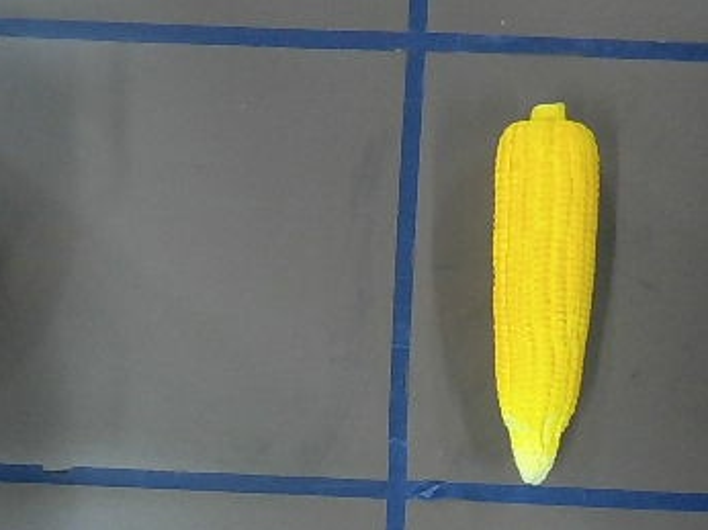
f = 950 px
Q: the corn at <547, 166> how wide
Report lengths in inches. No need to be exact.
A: 2 inches
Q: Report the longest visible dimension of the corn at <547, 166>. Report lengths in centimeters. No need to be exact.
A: 19 centimeters
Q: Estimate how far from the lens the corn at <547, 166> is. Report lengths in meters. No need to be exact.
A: 0.46 meters
